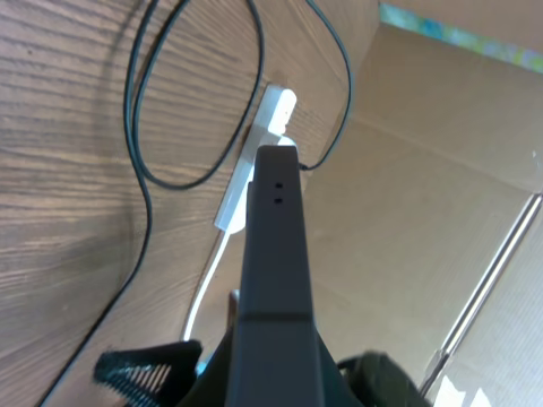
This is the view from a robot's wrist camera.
I'd like the distance from the camera to the spot at pixel (x=272, y=336).
around 2.7in

What distance is the spot at pixel (x=532, y=228) from the camera at?
around 27.6in

How far off is the spot at pixel (x=537, y=240) from whoever took this picture?
around 27.5in

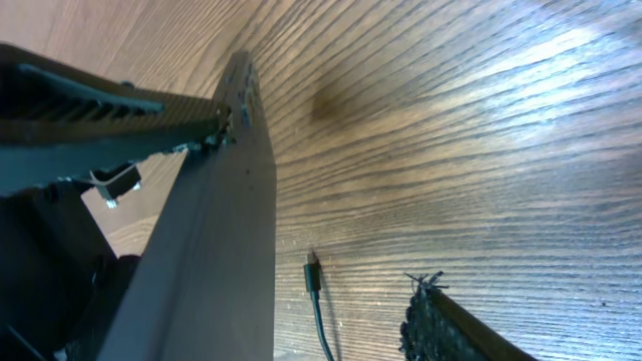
I'd like the distance from the camera to the spot at pixel (x=377, y=341).
around 8.8in

What distance is the spot at pixel (x=167, y=308) from the camera at?
around 2.1in

How far off is the spot at pixel (x=529, y=146) from whoever took this picture?
around 5.9in

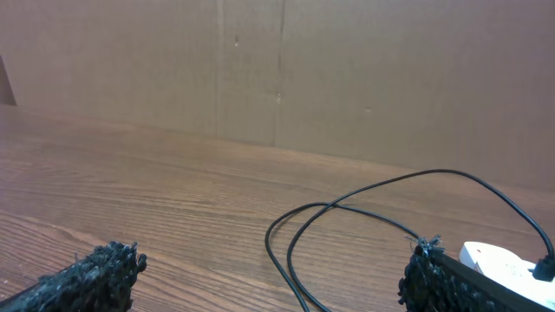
I'd like the distance from the camera to the spot at pixel (x=415, y=224).
around 16.4in

What distance is the spot at pixel (x=53, y=94) from the camera at?
around 31.3in

How far off is the spot at pixel (x=127, y=94) from whoever took this picture?
around 28.4in

